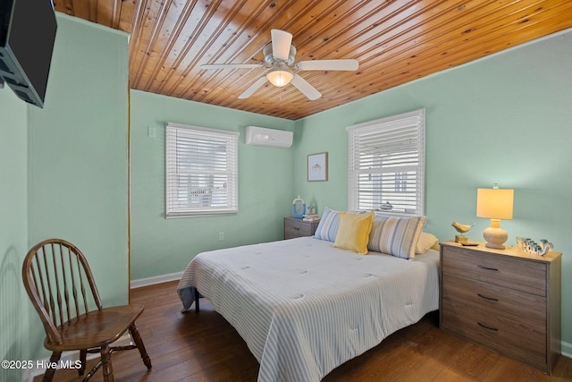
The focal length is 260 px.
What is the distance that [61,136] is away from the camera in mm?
1876

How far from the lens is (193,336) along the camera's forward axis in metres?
2.24

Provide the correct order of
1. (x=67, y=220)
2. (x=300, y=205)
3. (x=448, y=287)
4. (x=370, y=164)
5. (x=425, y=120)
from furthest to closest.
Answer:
1. (x=300, y=205)
2. (x=370, y=164)
3. (x=425, y=120)
4. (x=448, y=287)
5. (x=67, y=220)

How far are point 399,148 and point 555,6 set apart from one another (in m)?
1.67

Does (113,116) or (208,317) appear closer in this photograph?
(113,116)

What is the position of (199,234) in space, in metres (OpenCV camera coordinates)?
(-1.25, 0.63, 3.81)

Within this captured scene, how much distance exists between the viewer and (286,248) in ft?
9.39

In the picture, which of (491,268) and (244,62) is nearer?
(491,268)

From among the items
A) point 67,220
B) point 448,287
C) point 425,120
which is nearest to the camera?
point 67,220

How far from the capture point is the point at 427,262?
7.83 ft

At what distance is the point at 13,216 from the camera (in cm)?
145

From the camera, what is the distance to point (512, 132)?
7.60 ft

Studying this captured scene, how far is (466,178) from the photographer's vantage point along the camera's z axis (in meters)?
2.62

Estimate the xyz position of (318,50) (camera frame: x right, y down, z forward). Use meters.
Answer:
(0.29, -1.23, 2.31)

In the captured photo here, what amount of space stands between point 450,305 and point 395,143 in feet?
6.07

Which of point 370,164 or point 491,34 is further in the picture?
point 370,164

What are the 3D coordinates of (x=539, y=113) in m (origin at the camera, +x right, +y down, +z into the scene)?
(2.09, -0.64, 2.17)

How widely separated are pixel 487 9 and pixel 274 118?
3157mm

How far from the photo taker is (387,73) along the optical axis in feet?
9.25

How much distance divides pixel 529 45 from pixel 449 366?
264 cm

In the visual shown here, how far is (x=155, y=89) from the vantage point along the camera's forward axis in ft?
10.9

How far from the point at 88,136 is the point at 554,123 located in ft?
11.9

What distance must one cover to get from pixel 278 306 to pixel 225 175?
283cm
